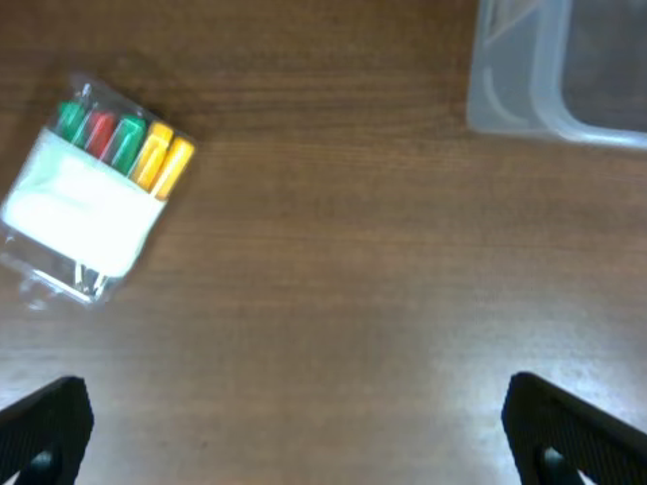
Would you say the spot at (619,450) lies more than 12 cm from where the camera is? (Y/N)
N
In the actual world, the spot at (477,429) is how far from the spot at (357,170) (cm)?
18.2 cm
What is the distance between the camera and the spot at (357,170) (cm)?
25.3 cm
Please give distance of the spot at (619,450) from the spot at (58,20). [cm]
29.1 cm
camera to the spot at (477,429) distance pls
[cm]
28.4 cm
